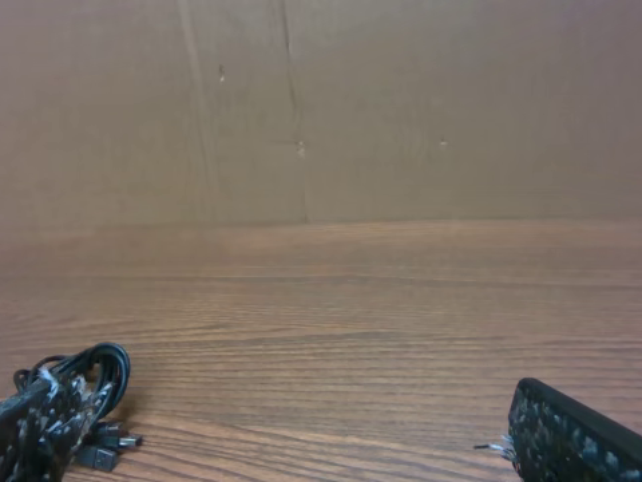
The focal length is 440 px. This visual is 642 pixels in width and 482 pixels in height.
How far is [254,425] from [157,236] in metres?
0.432

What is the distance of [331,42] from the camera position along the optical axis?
54.7 cm

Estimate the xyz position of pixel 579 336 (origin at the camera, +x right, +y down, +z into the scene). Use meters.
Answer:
(0.218, 0.081, 0.374)

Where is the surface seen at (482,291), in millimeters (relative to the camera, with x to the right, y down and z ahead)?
(163, 51, 449)

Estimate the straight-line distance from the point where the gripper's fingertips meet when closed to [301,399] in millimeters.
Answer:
262

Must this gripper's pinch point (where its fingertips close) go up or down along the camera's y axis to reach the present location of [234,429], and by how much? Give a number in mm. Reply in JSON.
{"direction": "down", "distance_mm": 106}

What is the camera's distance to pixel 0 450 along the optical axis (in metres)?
0.066

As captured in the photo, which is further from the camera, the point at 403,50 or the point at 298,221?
the point at 298,221

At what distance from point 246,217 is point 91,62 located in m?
0.322

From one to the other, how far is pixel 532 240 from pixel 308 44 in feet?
1.214

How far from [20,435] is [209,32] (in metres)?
0.596

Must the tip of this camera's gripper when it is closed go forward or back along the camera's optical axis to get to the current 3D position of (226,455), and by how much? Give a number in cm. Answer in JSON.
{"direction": "forward", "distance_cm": 20.5}

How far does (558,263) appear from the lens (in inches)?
18.97

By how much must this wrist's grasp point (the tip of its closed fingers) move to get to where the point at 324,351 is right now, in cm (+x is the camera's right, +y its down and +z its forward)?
(0.7, 6.4, 29.4)

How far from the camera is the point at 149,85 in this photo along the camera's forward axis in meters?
0.615

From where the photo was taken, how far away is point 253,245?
1.975 ft

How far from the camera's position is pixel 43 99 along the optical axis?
2.158 feet

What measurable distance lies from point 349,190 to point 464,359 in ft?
1.048

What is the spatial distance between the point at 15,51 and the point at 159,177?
0.287 metres

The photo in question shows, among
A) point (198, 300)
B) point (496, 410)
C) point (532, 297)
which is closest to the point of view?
point (496, 410)

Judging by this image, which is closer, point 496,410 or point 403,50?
point 496,410

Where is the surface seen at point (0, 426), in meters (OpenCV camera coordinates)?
(-0.051, 0.030, 0.066)

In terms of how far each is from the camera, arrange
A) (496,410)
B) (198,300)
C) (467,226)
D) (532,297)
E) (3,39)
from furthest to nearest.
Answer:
(3,39), (467,226), (198,300), (532,297), (496,410)

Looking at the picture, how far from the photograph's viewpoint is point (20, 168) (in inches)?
28.33

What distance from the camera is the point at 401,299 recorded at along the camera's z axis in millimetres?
451

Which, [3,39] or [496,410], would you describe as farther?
[3,39]

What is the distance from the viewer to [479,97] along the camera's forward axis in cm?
54.1
